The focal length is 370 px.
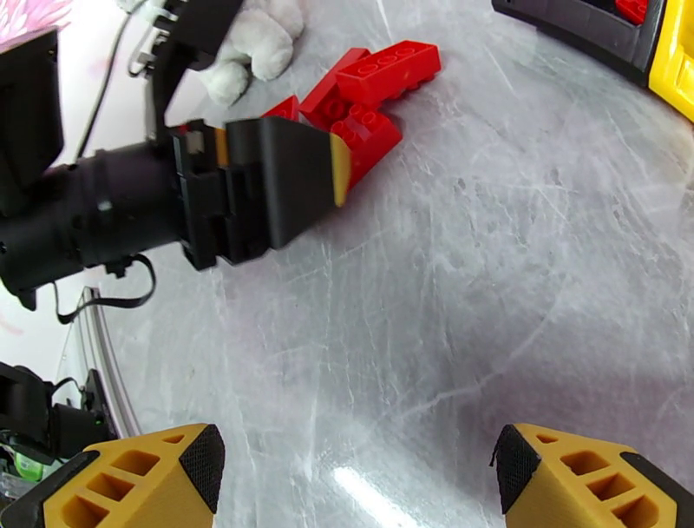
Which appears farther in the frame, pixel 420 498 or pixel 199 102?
pixel 199 102

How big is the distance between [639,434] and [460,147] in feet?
0.554

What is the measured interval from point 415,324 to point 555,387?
7.1 cm

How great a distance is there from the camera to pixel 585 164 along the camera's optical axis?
144 millimetres

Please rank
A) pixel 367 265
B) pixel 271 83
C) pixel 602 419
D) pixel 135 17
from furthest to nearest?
pixel 135 17
pixel 271 83
pixel 367 265
pixel 602 419

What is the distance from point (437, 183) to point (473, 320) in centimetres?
7.6

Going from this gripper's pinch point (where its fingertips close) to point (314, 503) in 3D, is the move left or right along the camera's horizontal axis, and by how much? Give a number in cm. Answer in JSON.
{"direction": "left", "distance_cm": 2.3}

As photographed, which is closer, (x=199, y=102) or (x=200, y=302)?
(x=200, y=302)

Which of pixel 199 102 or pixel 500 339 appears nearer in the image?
pixel 500 339

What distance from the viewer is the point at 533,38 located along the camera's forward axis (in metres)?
0.186

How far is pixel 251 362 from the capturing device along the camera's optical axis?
21.3 cm

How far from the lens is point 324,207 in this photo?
6.76 inches

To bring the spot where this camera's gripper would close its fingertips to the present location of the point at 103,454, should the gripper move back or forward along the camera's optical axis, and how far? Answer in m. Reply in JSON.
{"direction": "back", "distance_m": 0.027}

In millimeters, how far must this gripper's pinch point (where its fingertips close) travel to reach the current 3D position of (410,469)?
68

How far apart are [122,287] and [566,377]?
452 mm

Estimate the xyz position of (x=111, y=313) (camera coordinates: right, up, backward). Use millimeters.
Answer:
(-308, -60, -379)

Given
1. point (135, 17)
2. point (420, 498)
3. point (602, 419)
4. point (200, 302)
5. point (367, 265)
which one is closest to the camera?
point (602, 419)

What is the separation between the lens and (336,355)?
183 millimetres

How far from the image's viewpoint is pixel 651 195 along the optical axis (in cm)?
12.0

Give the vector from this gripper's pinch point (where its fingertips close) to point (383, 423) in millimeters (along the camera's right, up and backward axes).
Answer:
(10, -22, -66)

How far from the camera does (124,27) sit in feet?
1.215

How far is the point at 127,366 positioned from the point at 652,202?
43.7cm

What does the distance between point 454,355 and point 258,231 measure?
10.2 centimetres

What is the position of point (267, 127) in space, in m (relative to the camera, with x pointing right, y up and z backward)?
(-0.037, 0.058, -0.142)

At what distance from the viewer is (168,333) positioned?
27.8cm

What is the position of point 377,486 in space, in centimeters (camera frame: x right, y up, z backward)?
(1.0, -10.0, -14.4)

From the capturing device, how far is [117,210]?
5.27 inches
